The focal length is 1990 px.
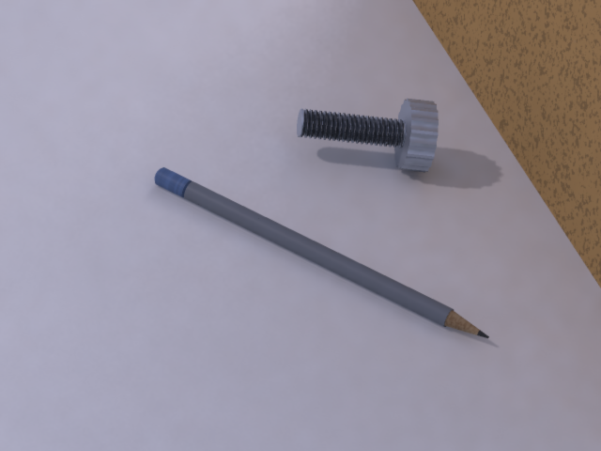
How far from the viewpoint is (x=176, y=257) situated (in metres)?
0.728

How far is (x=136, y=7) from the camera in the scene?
877 millimetres

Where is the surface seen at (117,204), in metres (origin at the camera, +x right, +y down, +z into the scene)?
(-0.069, -0.008, 0.749)

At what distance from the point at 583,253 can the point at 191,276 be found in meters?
0.159

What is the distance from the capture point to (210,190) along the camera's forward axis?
0.755m

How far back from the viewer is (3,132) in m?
0.775

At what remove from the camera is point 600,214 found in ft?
2.494

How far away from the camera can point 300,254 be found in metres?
0.740

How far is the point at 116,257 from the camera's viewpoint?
721mm

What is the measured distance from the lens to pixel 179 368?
2.216 ft

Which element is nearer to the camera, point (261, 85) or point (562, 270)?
point (562, 270)

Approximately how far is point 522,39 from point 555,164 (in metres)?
0.059

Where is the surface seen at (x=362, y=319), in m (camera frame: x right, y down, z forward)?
(0.022, 0.034, 0.717)

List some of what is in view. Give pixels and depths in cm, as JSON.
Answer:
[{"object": "pen", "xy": [315, 252], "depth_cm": 73.6}]

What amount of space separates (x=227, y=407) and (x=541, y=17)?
0.773ft

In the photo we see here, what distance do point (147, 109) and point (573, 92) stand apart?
171mm

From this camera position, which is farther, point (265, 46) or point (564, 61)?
point (265, 46)

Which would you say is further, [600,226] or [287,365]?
[600,226]
